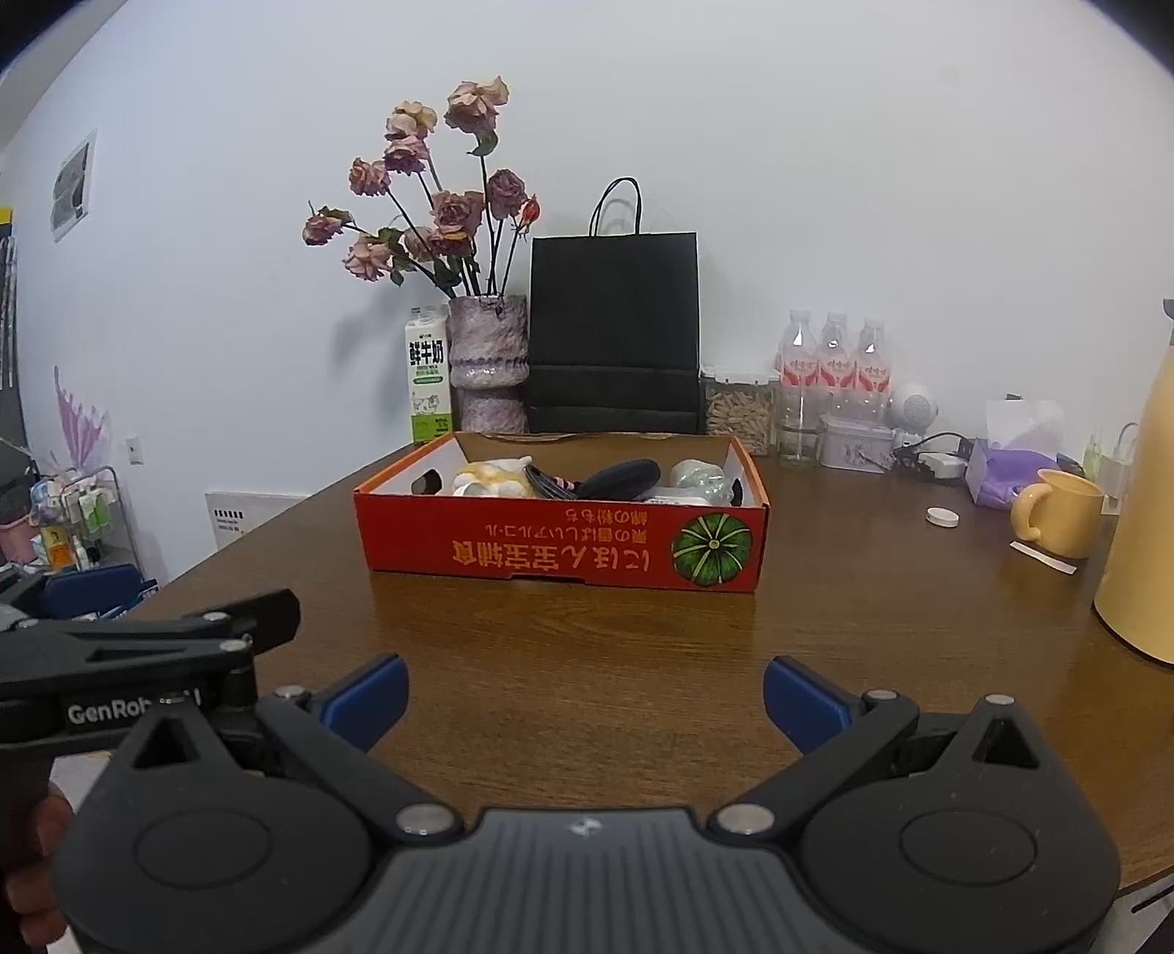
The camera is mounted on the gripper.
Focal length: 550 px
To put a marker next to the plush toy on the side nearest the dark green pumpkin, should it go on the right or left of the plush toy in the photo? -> Right.
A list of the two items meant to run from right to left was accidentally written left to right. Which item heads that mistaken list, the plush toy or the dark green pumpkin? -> The plush toy.
